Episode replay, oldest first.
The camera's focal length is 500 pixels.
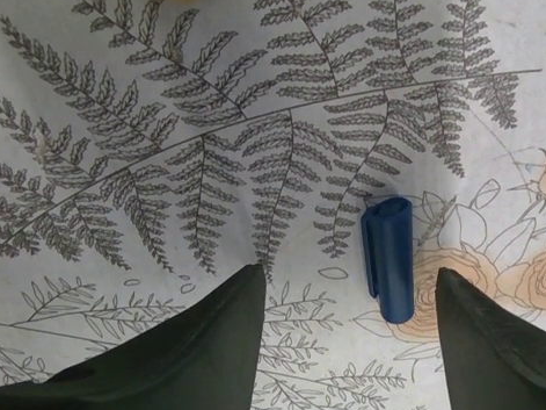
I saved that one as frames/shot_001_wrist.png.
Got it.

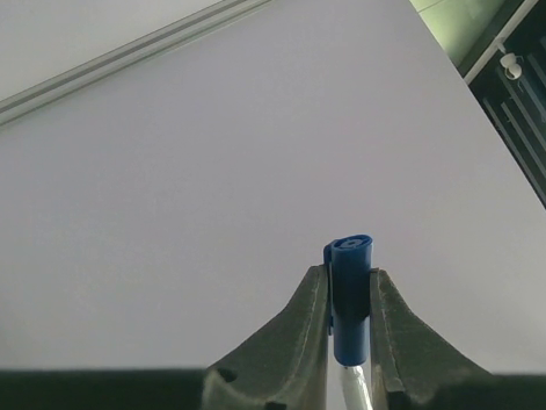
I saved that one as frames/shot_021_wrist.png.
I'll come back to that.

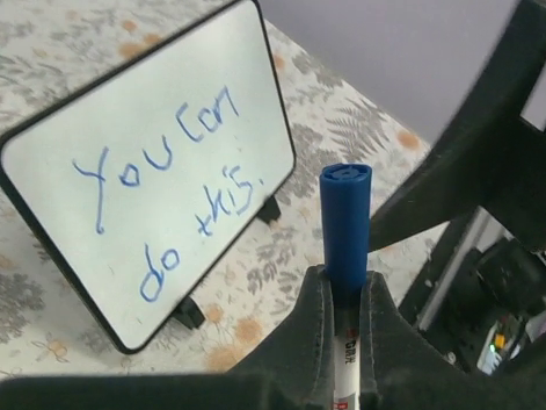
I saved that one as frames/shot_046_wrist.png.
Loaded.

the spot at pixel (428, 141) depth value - 80.1 centimetres
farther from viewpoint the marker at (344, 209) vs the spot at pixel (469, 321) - the spot at pixel (469, 321)
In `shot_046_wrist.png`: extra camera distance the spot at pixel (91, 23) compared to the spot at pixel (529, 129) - 49.8 centimetres
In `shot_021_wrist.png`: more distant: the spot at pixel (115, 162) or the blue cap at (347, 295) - the spot at pixel (115, 162)
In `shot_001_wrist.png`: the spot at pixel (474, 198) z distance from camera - 13.9 centimetres
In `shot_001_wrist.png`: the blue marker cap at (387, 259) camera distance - 14.0 centimetres
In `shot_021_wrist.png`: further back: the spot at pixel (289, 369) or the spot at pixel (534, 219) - the spot at pixel (534, 219)
